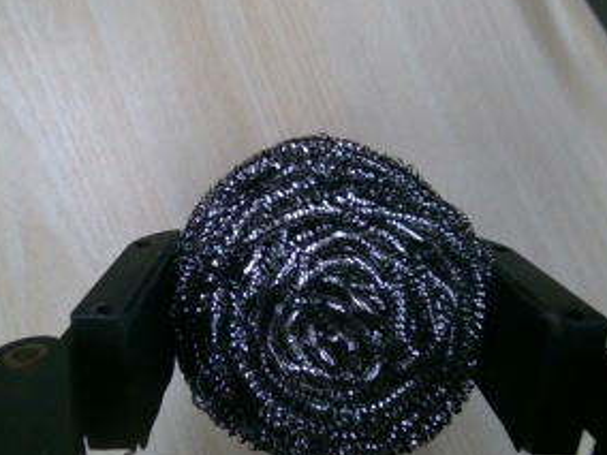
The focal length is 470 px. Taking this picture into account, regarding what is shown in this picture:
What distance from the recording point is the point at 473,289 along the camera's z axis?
0.262 ft

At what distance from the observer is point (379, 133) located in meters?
0.13

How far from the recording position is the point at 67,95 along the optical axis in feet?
0.41

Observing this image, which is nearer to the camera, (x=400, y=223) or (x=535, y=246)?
(x=400, y=223)

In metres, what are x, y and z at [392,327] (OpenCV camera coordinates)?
(0.014, 0.016, 0.074)

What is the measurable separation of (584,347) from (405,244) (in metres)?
0.03

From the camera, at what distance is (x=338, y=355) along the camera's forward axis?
0.240ft

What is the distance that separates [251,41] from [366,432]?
0.10 metres

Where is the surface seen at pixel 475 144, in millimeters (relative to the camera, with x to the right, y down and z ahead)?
(47, -23, 131)

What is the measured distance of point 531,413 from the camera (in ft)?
0.24

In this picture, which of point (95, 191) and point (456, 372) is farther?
point (95, 191)

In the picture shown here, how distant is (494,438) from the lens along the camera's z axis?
129mm

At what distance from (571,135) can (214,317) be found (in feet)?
0.37

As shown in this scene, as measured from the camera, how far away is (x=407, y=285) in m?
0.07

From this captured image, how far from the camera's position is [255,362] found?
7.3 centimetres

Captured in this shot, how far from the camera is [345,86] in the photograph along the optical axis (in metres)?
0.13

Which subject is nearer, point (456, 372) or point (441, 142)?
point (456, 372)

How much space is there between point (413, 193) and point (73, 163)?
0.315ft

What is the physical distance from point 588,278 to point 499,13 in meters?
0.08

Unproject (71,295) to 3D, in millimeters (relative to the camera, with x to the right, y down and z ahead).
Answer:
(-64, 19, 124)

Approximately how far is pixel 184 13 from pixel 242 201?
0.265 feet
